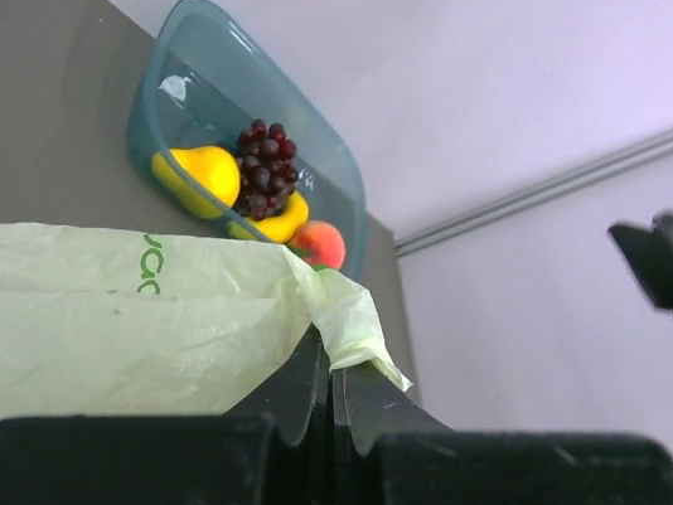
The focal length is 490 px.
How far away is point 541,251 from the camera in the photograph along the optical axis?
35.91 inches

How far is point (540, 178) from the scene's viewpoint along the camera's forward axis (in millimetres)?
931

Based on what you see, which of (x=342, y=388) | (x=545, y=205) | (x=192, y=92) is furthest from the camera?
(x=545, y=205)

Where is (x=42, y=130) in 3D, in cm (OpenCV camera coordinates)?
(-25.7, -10.6, 42.3)

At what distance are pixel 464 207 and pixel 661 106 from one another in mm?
358

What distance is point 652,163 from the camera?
86.1cm

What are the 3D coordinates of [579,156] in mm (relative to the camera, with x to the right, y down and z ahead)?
(430, -170, 885)

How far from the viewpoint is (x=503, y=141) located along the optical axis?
0.831 meters

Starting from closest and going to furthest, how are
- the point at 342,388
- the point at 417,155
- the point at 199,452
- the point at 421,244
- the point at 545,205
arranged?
the point at 199,452 < the point at 342,388 < the point at 417,155 < the point at 545,205 < the point at 421,244

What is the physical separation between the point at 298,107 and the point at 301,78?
39 millimetres

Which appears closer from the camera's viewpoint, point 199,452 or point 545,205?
point 199,452

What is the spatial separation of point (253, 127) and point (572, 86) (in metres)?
0.477

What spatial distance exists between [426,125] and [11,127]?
0.567 metres

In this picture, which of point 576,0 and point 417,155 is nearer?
point 576,0

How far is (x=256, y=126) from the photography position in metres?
0.622

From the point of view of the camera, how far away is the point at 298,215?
0.658 metres

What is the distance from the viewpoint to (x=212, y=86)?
632 millimetres

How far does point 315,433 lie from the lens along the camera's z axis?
7.1 cm

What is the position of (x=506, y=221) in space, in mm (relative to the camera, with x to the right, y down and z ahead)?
(331, -62, 973)

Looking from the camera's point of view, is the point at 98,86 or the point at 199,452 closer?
the point at 199,452

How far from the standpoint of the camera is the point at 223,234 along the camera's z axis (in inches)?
21.86

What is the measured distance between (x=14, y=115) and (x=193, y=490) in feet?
1.555

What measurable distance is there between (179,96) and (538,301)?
2.231 feet
